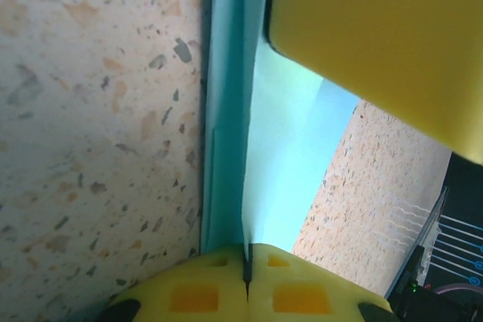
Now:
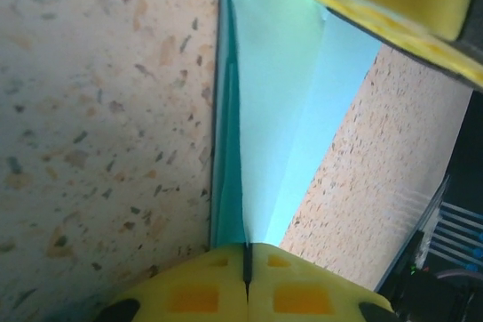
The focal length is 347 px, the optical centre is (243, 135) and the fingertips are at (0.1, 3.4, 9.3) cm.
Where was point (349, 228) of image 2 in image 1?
[347, 256]
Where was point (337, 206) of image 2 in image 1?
[332, 238]
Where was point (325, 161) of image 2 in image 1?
[317, 198]
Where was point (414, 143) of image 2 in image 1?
[408, 164]
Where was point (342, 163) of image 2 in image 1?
[334, 197]
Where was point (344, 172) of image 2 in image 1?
[337, 205]
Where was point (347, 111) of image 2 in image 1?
[337, 147]
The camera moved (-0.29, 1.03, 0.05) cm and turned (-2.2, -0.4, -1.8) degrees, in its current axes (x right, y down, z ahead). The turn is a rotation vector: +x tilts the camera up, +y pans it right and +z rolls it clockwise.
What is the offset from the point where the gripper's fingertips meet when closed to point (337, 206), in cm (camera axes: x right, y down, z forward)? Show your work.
Match in image 1: (332, 238)
Lens distortion: small
With the camera's turn undone = (332, 238) rotated by (2.2, 0.4, 1.8) degrees = (331, 227)
Parallax in y = 227 - 206 = 21 px
Pixels from centre = 227 - 135 = 92 px
Depth = (focal length * move down - pixels from centre * move ahead) / parallax = (347 * 1.03 - 92 * 0.05) / 21 = (357.41 - 4.6) / 21 = 352.81 / 21 = 16.8 cm
Right of the camera = (x - centre x) * depth / focal length = (337 - 243) * 16.8 / 347 = 4.6 cm
Down from the camera = (y - centre y) * depth / focal length = (206 - 135) * 16.8 / 347 = 3.4 cm
From the fingertips = (right, down, depth) - fingertips = (4.6, 3.4, 16.8) - (0.1, 3.4, 9.3) = (4.5, 0.0, 7.5) cm
Is that point where the fingertips would close? no
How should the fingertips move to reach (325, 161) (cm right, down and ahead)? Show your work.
Match in image 1: (317, 198)
Lens distortion: small
With the camera's turn undone = (317, 198) rotated by (2.2, 0.4, 1.8) degrees = (317, 187)
Parallax in y = 187 - 161 = 26 px
Pixels from centre = 187 - 135 = 52 px
Depth = (focal length * move down - pixels from centre * move ahead) / parallax = (347 * 1.03 - 52 * 0.05) / 26 = (357.41 - 2.6) / 26 = 354.81 / 26 = 13.6 cm
Right of the camera = (x - centre x) * depth / focal length = (325 - 243) * 13.6 / 347 = 3.2 cm
Down from the camera = (y - centre y) * depth / focal length = (161 - 135) * 13.6 / 347 = 1.0 cm
From the fingertips = (right, down, depth) - fingertips = (3.2, 1.0, 13.6) - (0.1, 3.4, 9.3) = (3.1, -2.4, 4.3) cm
Is that point where the fingertips would close? no
